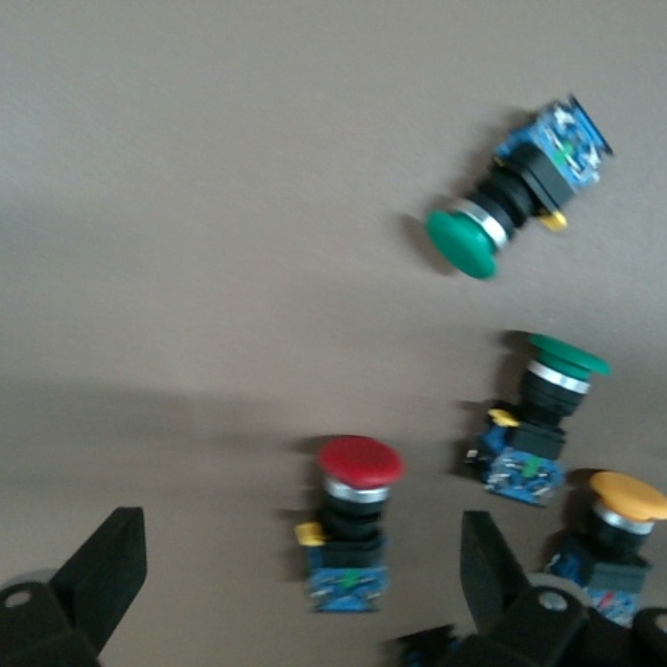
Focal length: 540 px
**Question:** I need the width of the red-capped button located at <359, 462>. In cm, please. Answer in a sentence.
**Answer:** The true width of the red-capped button located at <359, 462> is 3.8 cm.

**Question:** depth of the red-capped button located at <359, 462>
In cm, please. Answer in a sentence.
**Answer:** From where the picture was taken, the red-capped button located at <359, 462> is about 24.2 cm away.

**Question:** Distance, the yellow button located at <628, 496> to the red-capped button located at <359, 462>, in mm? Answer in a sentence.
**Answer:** The straight-line distance between the yellow button located at <628, 496> and the red-capped button located at <359, 462> is 139 mm.

